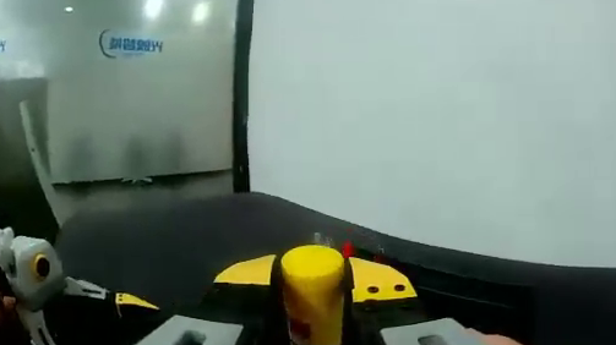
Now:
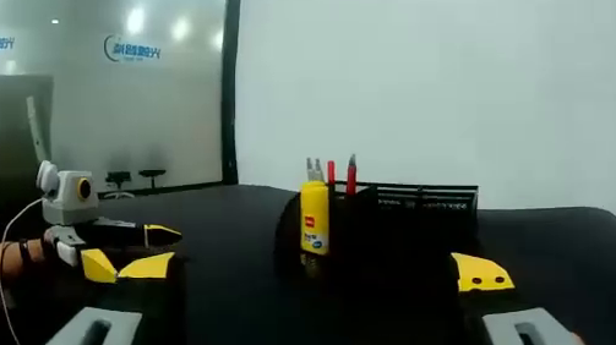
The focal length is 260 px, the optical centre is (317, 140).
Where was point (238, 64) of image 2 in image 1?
[252, 57]
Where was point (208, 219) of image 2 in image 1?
[204, 254]
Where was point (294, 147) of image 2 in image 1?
[311, 159]
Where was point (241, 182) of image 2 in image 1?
[253, 189]
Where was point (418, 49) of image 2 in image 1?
[467, 57]
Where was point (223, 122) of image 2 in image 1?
[234, 122]
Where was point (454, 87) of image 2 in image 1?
[510, 111]
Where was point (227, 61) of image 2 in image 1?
[239, 53]
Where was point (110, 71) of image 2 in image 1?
[108, 69]
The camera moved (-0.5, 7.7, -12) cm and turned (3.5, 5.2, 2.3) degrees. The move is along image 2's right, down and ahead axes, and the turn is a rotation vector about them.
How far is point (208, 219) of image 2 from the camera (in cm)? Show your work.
Match in image 1: (204, 254)
Lens distortion: too large to triangulate
Depth by eye: about 50.8 cm
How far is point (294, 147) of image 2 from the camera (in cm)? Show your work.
Match in image 1: (311, 159)
Lens distortion: small
With the camera's turn undone = (311, 159) rotated by (-3.5, -5.2, -2.3) degrees = (288, 176)
Disparity in y = 176 - 147 = 29 px
Pixels from centre = 176 - 140 = 36 px
Depth = (focal length * move down - pixels from centre * move ahead) / disparity = (260 * 7.7 - 36 * (-12)) / 29 = (2002 - (-432)) / 29 = 2434 / 29 = 83.9 cm
